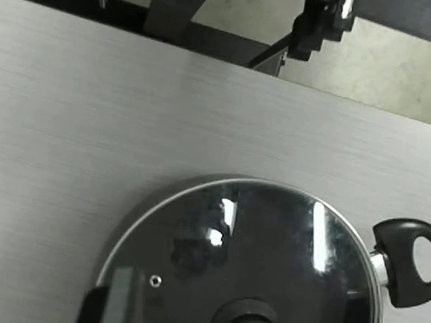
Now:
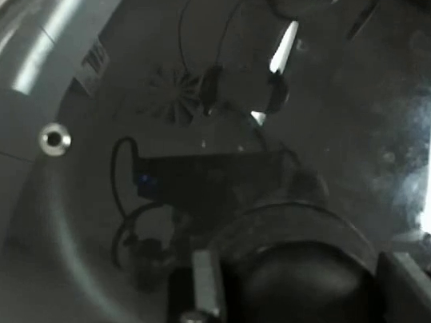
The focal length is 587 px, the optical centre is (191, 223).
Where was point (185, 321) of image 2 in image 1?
on the gripper
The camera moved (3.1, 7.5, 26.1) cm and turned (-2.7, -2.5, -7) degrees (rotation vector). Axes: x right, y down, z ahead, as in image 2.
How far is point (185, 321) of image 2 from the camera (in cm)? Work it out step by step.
Match in image 1: it moves with the camera, so can't triangulate
Depth ~ 12.6 cm
